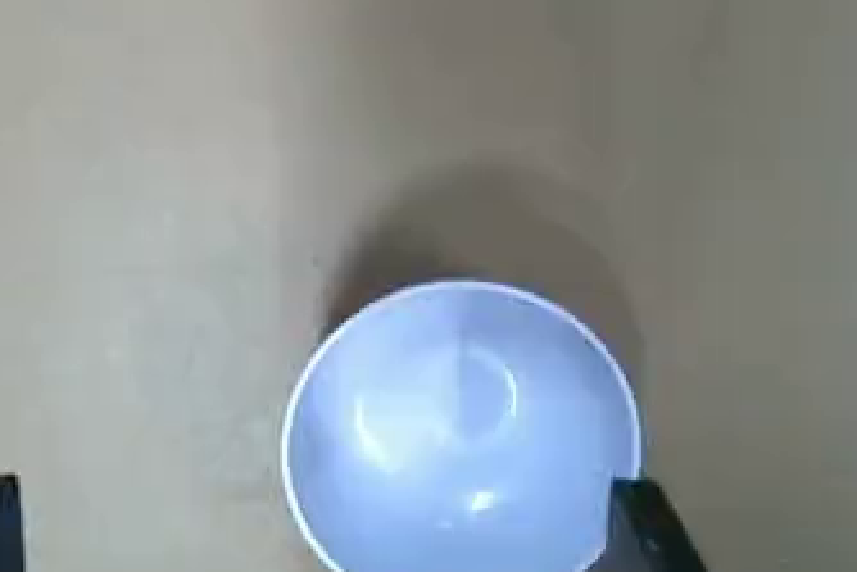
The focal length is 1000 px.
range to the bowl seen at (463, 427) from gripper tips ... 27 cm
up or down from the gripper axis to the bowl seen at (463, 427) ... down
